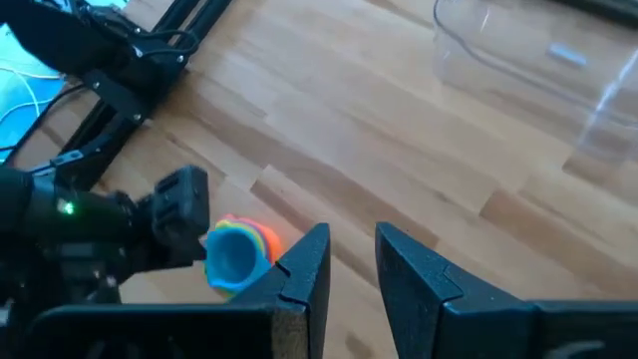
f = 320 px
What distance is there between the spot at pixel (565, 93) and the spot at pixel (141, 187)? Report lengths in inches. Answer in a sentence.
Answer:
It's about 22.2 inches.
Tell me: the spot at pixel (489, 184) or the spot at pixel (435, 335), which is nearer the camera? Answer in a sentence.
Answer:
I'd say the spot at pixel (435, 335).
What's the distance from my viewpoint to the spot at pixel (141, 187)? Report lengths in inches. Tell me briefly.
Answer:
18.5 inches.
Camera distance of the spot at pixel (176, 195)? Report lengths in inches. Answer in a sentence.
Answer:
It's roughly 8.8 inches from the lens.
